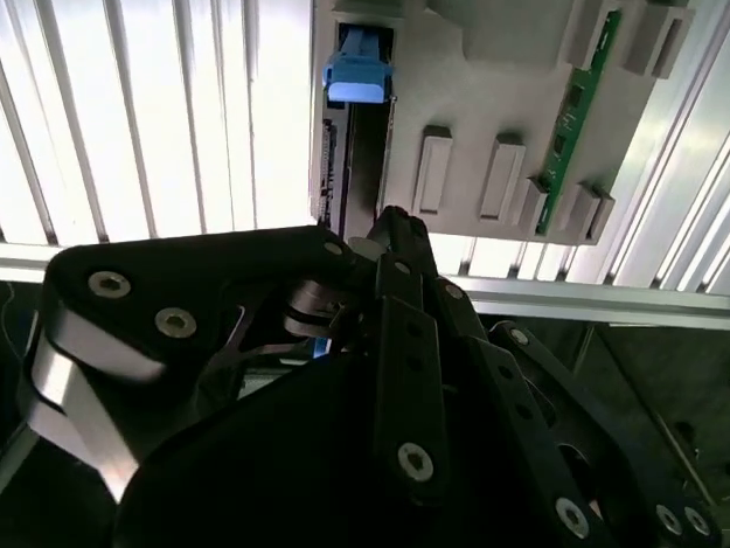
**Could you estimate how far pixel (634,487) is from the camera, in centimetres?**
I'd say 8.8 centimetres.

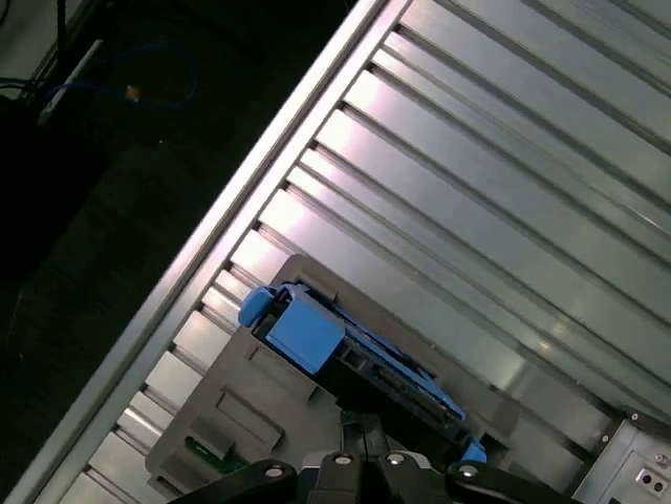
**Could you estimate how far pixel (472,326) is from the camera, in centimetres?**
I'd say 32.7 centimetres.

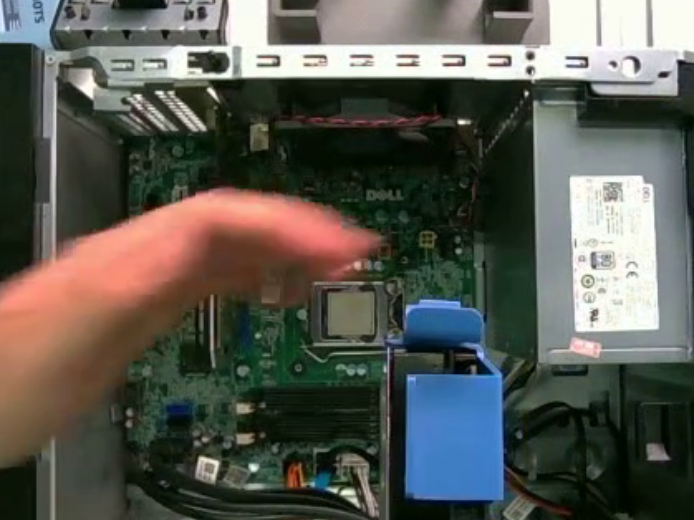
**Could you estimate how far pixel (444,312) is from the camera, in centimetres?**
I'd say 13.4 centimetres.

